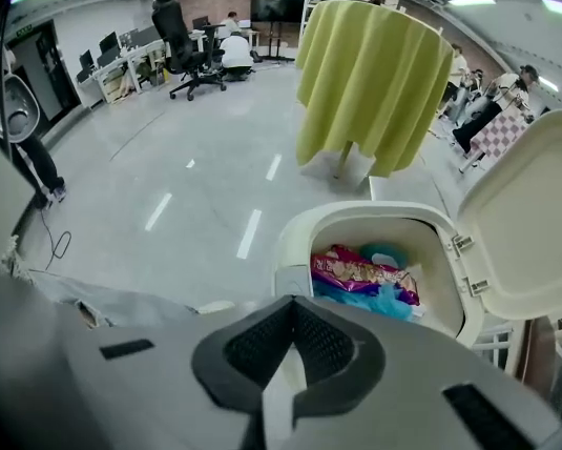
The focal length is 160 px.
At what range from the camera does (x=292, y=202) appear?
2.251ft

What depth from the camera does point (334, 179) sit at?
2.496 ft

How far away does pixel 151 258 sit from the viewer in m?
0.55

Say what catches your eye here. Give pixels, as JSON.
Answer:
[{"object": "cream trash bin", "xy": [297, 236]}]

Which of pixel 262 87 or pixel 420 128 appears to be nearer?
pixel 420 128

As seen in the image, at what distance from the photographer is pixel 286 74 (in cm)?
201.5

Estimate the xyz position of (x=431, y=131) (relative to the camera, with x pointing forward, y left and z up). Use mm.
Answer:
(1363, -2002, 1249)

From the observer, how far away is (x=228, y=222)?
2.077 feet

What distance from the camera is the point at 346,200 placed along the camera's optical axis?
0.69 m

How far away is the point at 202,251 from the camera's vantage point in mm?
572

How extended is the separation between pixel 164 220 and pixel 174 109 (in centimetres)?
136.9

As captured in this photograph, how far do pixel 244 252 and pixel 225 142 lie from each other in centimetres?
73.3

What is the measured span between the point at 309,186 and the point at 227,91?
5.513 ft

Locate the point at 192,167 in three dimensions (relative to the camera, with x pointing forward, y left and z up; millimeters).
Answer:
(786, 491, 309)

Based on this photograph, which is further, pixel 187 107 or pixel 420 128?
pixel 187 107

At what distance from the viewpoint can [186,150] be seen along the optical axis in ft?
2.83

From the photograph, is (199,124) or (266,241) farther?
(199,124)

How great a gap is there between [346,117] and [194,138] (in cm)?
97.4
